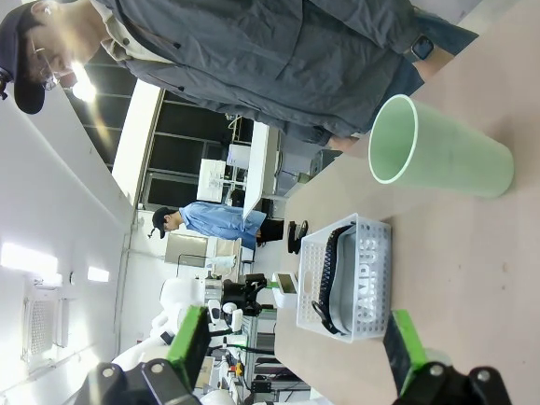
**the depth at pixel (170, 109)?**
5.30 m.

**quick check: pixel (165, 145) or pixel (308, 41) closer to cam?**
Pixel (308, 41).

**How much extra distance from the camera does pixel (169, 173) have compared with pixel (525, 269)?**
5.17 m.

